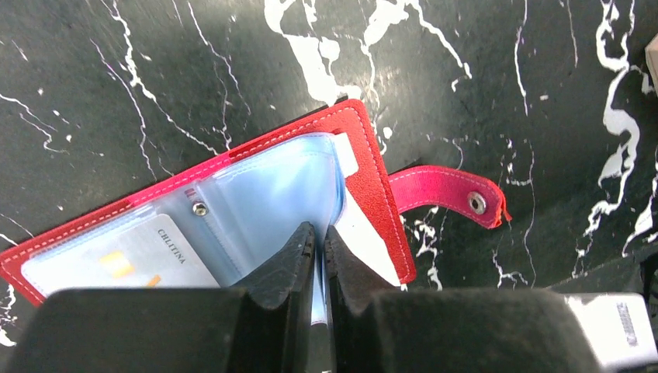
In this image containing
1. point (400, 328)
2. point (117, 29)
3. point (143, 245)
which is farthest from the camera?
point (143, 245)

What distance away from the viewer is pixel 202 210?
5.48 inches

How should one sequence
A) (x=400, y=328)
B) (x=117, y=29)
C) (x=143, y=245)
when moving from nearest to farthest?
(x=400, y=328) < (x=117, y=29) < (x=143, y=245)

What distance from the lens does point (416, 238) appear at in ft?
0.58

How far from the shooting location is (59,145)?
121mm

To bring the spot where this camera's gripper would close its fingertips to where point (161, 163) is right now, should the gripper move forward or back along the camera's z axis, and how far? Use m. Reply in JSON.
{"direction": "back", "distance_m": 0.018}

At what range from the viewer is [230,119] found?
130mm

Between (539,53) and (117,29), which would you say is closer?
(117,29)

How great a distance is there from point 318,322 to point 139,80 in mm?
141

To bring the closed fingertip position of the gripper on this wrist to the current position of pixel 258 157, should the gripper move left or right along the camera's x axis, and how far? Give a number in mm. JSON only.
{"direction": "left", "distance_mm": 24}

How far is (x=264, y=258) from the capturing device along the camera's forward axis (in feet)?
0.49

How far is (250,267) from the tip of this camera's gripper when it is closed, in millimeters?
35

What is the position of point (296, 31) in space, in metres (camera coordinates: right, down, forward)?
(-0.010, -0.058, 0.122)

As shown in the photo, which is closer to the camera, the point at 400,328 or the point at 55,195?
the point at 400,328

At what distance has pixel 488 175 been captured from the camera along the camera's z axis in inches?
6.70

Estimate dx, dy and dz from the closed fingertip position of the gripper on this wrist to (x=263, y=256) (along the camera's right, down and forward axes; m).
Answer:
(-0.024, 0.012, 0.001)

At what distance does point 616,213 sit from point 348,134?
187mm

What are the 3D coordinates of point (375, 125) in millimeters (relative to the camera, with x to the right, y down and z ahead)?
(23, -28, 145)

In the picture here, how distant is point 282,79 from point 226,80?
21 mm

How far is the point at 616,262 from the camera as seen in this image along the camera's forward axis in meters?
0.23

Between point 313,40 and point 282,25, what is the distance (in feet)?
0.04

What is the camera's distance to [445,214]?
0.574ft

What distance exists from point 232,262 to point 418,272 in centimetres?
10.3

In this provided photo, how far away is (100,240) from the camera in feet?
0.44

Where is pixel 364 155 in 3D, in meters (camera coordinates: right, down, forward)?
(0.018, -0.015, 0.146)

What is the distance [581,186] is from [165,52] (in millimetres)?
220

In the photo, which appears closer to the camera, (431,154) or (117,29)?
(117,29)
